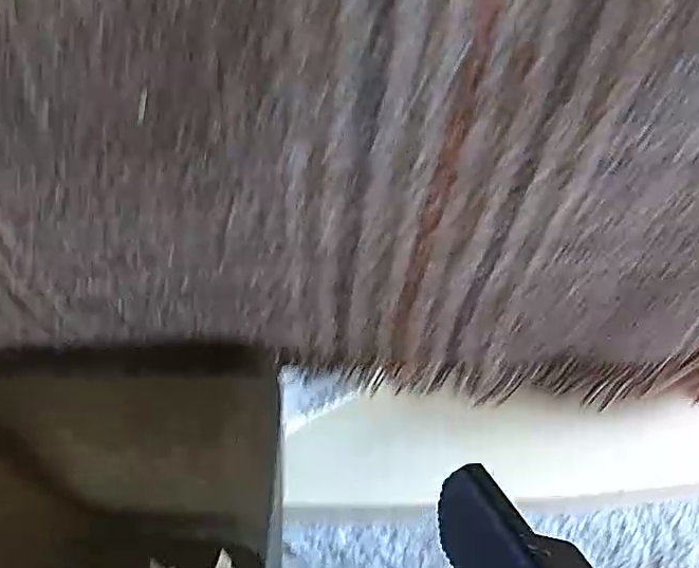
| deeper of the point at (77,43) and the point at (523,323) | the point at (523,323) |
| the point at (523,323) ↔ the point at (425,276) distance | 4cm |
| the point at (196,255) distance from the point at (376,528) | 30cm |
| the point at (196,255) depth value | 14cm |
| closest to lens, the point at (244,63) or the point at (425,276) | the point at (244,63) |
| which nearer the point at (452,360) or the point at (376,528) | the point at (452,360) |
